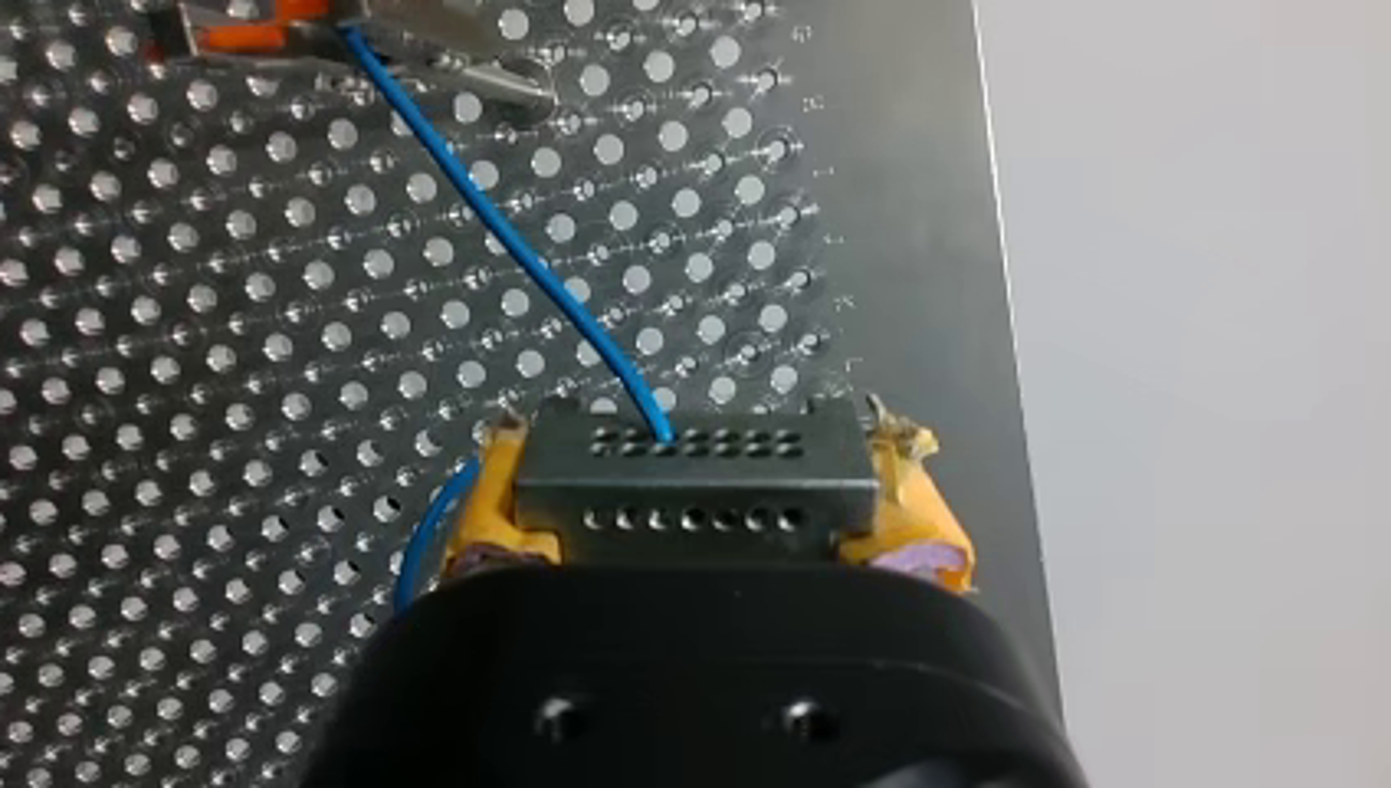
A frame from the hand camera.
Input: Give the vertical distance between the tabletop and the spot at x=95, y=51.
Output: Roughly 0 mm
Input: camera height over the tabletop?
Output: Roughly 316 mm
